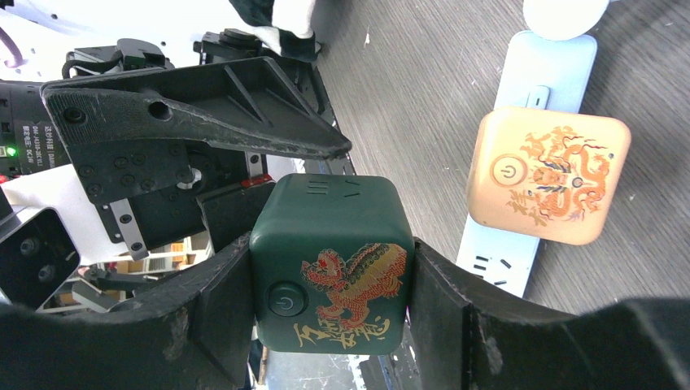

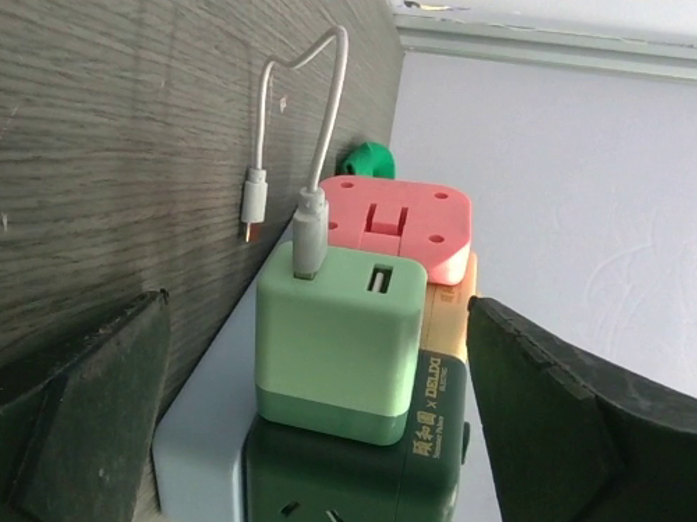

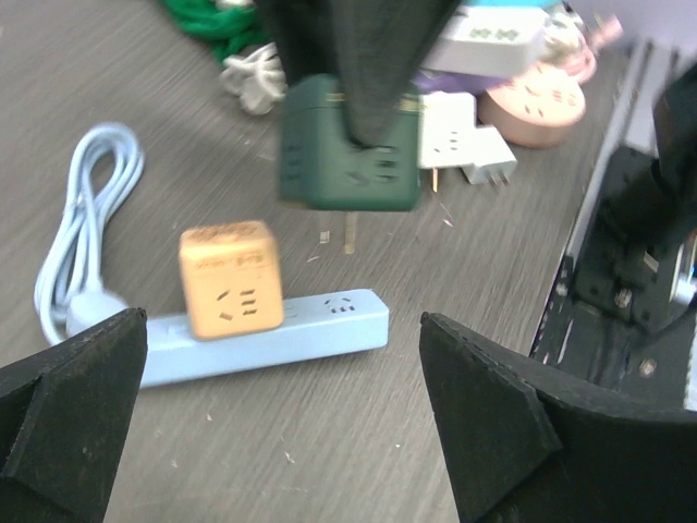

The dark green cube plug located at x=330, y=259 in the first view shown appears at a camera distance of 11.4cm.
